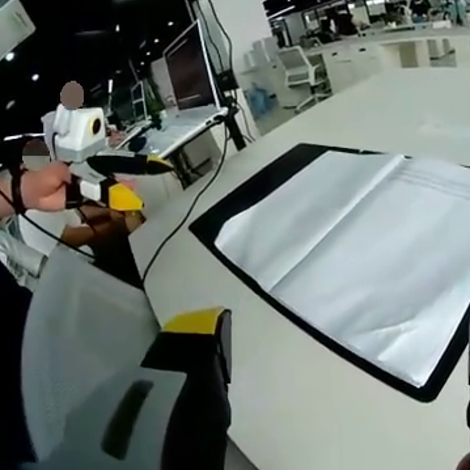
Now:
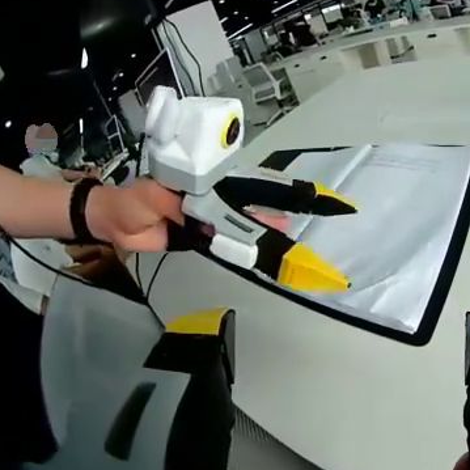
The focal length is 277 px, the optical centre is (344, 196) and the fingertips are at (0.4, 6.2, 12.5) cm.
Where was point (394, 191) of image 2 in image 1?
[422, 216]
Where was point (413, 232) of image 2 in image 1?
[437, 269]
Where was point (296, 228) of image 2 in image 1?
[309, 241]
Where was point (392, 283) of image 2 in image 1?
[406, 329]
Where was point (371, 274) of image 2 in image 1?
[385, 313]
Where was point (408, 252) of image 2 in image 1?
[429, 294]
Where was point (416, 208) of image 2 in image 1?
[444, 241]
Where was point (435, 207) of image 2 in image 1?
[465, 242]
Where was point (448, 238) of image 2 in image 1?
out of view
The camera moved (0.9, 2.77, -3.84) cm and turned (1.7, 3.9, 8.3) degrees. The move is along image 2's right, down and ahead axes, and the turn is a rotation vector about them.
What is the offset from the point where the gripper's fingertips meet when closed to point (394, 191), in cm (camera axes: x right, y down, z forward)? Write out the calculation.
Match in image 1: (422, 216)
Lens distortion: small
Corrected for the turn = (422, 216) rotated by (-1.7, -3.9, -8.3) degrees = (405, 214)
Disparity in y = 214 - 191 = 23 px
Pixels from centre = 214 - 196 = 18 px
Depth = (focal length * move down - pixels from centre * move ahead) / disparity = (277 * 2.77 - 18 * (-3.84)) / 23 = (767.29 - (-69.12)) / 23 = 836.41 / 23 = 36.4 cm
Right of the camera ≈ 6.7 cm
Down from the camera ≈ -0.6 cm
Offset = (right, down, depth) - fingertips = (6.7, -0.6, 36.4) - (0.4, 6.2, 12.5) = (6.3, -6.8, 23.9) cm
Would closing now pinch that exact spot? no
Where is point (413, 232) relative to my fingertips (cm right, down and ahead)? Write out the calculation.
Match in image 1: (437, 269)
Lens distortion: too large to triangulate
Depth ≈ 29.5 cm
Right of the camera ≈ 7.5 cm
Down from the camera ≈ 4.0 cm
Offset = (right, down, depth) - fingertips = (7.5, 4.0, 29.5) - (0.4, 6.2, 12.5) = (7.1, -2.2, 17.0) cm
Would closing now pinch that exact spot? no
